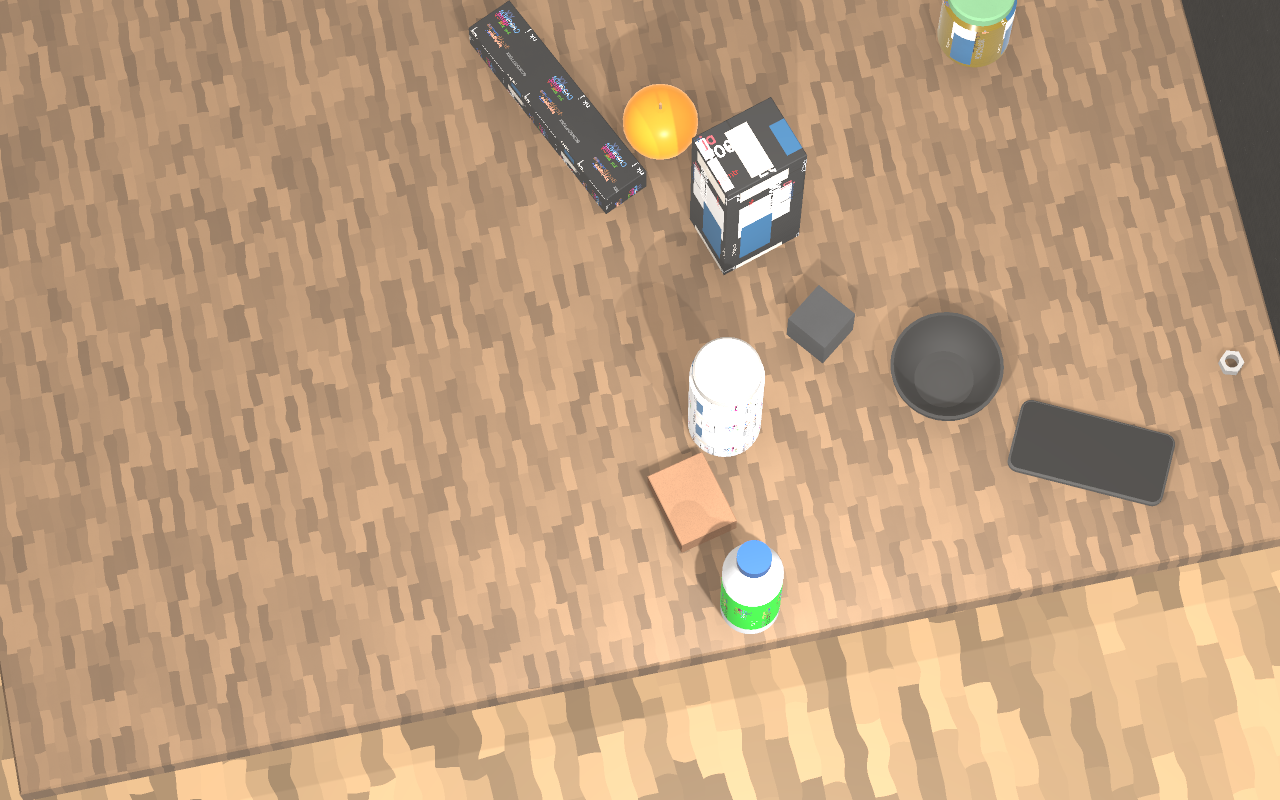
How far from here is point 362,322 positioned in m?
3.530

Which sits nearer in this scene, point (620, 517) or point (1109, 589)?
point (620, 517)

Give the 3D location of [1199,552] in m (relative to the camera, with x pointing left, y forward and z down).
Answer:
(-0.496, 3.460, 0.135)

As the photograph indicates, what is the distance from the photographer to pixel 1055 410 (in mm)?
3494

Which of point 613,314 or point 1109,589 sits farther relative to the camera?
point 1109,589

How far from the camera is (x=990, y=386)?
3.485m

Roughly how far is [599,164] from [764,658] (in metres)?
0.729

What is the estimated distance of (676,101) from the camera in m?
3.533

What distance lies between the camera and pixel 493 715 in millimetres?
4040

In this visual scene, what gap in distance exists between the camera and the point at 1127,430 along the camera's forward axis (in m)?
3.487

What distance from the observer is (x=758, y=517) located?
347.1 cm

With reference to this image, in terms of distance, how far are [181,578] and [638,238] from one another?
20.33 inches

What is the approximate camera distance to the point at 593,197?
3564 millimetres

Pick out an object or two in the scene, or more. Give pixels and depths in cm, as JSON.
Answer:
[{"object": "box", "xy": [747, 185], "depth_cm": 336.1}, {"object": "bowl", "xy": [946, 366], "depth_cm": 351.1}]

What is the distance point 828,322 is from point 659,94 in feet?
0.856

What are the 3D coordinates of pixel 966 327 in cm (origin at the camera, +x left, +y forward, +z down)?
(-29.2, 349.6, -6.5)

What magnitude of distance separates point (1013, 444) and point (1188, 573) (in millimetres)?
665
